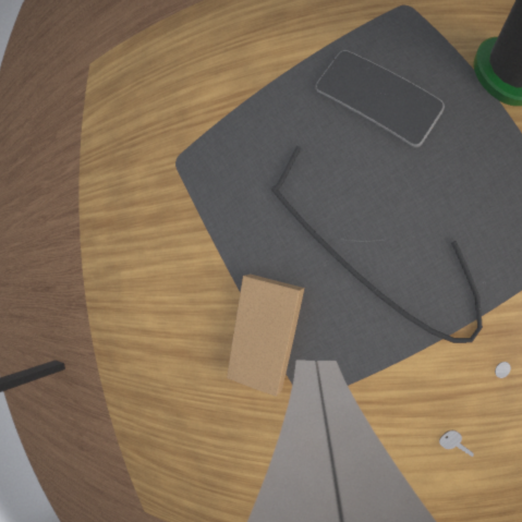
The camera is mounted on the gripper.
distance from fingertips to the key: 347 mm.
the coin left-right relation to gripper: Right.
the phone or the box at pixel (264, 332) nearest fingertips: The box.
